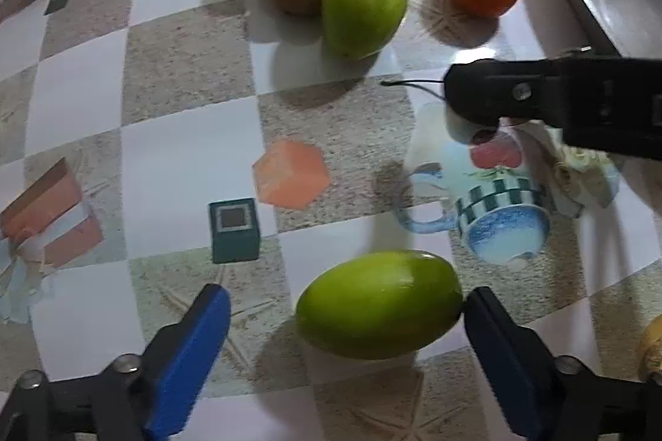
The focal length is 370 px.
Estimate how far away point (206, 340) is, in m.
0.09
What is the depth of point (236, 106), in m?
0.15
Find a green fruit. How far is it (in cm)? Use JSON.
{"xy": [385, 304], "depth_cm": 10.8}
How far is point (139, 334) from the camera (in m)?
0.13
